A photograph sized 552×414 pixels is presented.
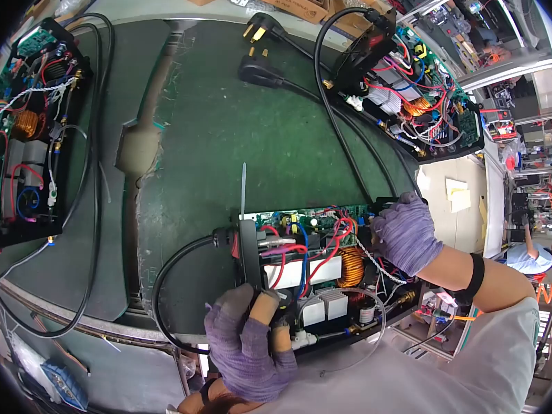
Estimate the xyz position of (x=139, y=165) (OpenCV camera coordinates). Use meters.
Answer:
(-0.255, -0.076, 0.330)

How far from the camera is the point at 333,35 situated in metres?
0.389

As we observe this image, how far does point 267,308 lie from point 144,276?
22.2cm

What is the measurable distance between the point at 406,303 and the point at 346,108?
385 mm

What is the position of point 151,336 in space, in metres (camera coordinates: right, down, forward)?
(-0.221, 0.226, 0.275)

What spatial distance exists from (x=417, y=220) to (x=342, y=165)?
0.594 ft

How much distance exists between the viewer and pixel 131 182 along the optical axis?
0.321 m

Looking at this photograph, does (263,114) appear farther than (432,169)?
No

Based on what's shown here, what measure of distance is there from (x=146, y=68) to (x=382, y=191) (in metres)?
0.524

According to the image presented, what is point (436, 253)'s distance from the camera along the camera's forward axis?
0.223m

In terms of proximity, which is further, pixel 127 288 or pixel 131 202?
pixel 131 202

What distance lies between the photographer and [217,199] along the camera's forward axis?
30.5 centimetres

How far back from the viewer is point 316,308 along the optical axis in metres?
0.260

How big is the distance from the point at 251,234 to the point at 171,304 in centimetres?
21.4

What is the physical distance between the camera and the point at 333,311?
0.267 m

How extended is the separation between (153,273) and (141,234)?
63mm

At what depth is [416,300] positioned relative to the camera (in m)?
0.290

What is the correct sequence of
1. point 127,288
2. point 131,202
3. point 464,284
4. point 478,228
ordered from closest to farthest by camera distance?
point 464,284 → point 127,288 → point 131,202 → point 478,228

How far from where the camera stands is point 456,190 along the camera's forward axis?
68.9 centimetres

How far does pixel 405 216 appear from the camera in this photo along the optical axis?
24.5 cm

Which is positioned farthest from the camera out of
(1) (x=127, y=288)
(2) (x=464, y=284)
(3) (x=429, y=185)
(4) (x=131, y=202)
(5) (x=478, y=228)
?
(5) (x=478, y=228)

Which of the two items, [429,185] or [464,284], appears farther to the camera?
[429,185]

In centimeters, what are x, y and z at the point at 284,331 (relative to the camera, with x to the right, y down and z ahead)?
(0.8, 13.4, 20.1)
